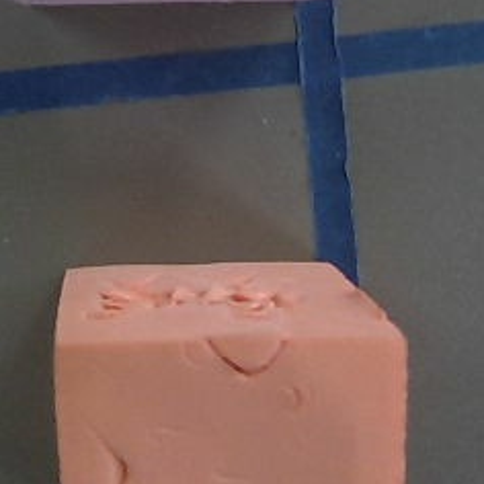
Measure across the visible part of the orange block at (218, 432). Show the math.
True span ≈ 5.8 cm
Opposite edges: (58, 432), (405, 432)
Span in pixels = 405 - 58 = 347 px
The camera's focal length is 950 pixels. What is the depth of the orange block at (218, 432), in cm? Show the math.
Depth = focal length × true span / span in pixels = 950 × 5.8 / 347 = 15.9 cm
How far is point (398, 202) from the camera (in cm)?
22.0
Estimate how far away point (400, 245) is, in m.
0.221
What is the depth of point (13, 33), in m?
0.209
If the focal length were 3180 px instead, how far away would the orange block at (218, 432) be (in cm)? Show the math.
Depth = focal length × true span / span in pixels = 3180 × 5.8 / 347 = 53.2 cm
